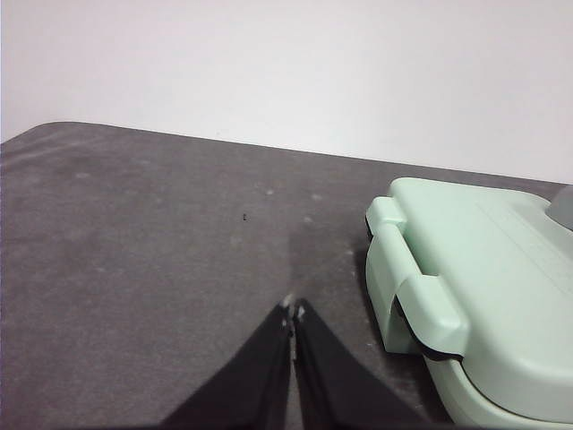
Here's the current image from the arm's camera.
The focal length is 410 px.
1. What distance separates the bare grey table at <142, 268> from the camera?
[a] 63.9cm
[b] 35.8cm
[b] 35.8cm
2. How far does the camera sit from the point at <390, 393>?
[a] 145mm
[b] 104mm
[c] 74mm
[c] 74mm
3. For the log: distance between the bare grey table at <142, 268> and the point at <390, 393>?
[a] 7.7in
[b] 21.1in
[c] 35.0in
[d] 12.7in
[d] 12.7in
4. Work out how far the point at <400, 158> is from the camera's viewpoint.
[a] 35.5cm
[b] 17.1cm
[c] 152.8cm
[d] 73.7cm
[d] 73.7cm
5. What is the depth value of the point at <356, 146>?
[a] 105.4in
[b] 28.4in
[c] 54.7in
[b] 28.4in
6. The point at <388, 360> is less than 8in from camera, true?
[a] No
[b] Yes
[a] No
